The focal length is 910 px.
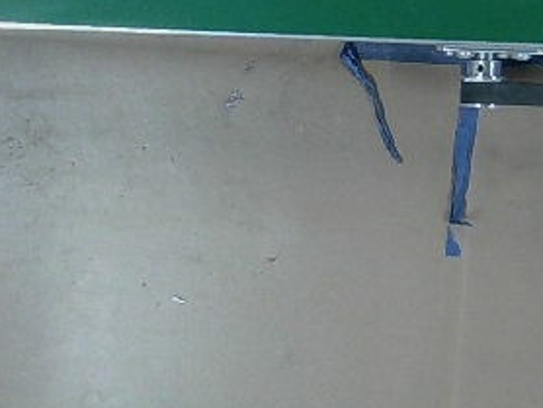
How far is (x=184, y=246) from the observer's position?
47.1cm

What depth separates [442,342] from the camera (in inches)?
18.21

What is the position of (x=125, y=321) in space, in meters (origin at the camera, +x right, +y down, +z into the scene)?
(-0.075, 0.061, 0.480)

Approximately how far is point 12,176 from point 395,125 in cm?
19.7

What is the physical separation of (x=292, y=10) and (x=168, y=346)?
0.194m

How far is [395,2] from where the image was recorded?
1.232 feet

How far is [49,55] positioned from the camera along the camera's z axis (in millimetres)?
466

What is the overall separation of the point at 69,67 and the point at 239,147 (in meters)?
0.094

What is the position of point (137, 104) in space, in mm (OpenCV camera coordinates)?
(-67, -50, 464)

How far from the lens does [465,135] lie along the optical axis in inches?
17.61

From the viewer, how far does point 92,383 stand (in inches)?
19.15

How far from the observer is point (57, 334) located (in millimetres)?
485

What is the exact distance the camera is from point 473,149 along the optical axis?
448 mm

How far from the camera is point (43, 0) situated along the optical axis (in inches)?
15.50

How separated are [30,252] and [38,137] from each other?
0.196 feet

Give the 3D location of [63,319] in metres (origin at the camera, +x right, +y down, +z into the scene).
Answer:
(-0.107, 0.060, 0.484)

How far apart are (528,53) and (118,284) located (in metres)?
0.237
